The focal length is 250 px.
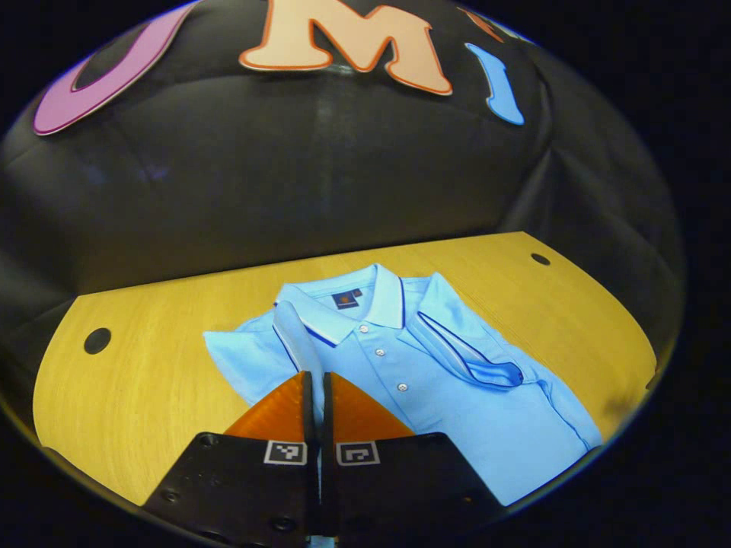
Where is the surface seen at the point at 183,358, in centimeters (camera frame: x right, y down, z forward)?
(-18.1, 9.9, 18.4)

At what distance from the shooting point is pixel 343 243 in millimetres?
389

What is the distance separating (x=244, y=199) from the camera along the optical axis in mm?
273

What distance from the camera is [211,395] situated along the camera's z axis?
0.157 meters

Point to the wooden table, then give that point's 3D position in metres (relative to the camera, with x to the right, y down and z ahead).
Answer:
[138,381], at (-0.221, 0.126, 0.139)

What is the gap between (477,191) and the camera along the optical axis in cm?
44.3

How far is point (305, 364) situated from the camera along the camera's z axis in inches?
5.93

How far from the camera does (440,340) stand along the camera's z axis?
24.3 cm

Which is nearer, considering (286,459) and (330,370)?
(286,459)

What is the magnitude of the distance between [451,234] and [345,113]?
33.9 centimetres

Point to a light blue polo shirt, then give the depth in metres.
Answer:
(442, 395), 0.190 metres

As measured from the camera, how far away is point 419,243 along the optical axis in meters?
0.461

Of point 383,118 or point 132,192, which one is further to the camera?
point 383,118

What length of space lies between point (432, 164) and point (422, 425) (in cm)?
40.3

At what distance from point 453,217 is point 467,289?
0.640ft

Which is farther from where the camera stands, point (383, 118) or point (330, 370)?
point (383, 118)

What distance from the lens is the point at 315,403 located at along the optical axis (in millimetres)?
104

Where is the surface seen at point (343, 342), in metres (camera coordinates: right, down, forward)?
(-0.021, 0.080, 0.240)

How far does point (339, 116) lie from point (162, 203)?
264mm
